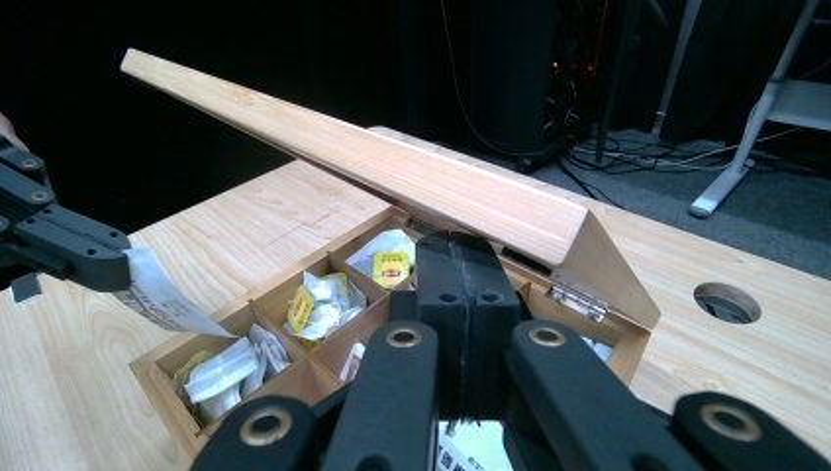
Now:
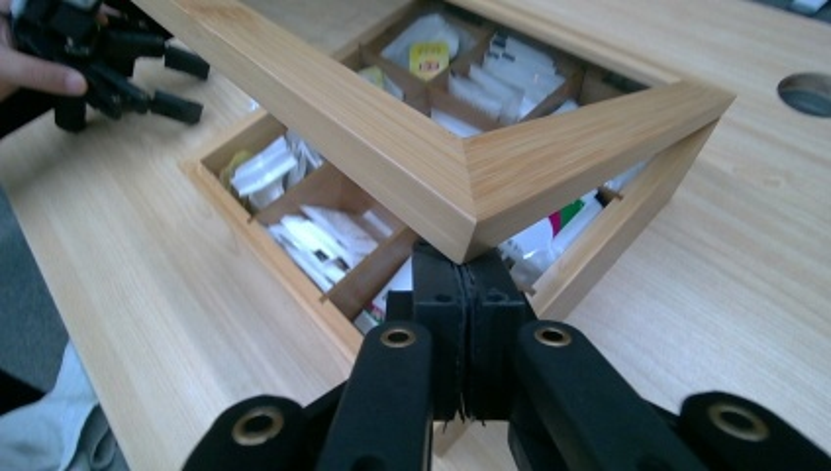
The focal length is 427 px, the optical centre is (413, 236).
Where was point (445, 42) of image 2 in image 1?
[406, 252]
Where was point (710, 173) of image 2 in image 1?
[654, 375]
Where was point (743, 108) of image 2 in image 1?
[671, 313]
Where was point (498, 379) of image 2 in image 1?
on the gripper
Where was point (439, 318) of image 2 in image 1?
on the gripper
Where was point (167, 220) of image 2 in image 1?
[101, 419]
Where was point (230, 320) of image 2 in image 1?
out of view
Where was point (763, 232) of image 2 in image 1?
hidden
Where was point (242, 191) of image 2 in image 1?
[194, 397]
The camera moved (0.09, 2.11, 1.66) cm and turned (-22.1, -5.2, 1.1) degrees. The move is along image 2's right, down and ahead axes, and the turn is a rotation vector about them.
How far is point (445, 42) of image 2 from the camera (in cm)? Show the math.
Same point in image 1: (406, 252)
Lens distortion: small
With the camera's turn undone = (406, 252) rotated by (22.1, 5.2, -1.1) degrees = (445, 80)
Shift in y = 80 - 42 = 38 px
Pixels from centre = 80 - 236 = -156 px
Depth = (focal length · move down - pixels from centre · move ahead) / shift = (427 · 2.11 - (-156) · 1.66) / 38 = (900.97 - (-258.96)) / 38 = 1159.93 / 38 = 30.5 cm
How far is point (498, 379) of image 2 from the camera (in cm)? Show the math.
Same point in image 1: it moves with the camera, so can't triangulate
Depth ≈ 8.0 cm
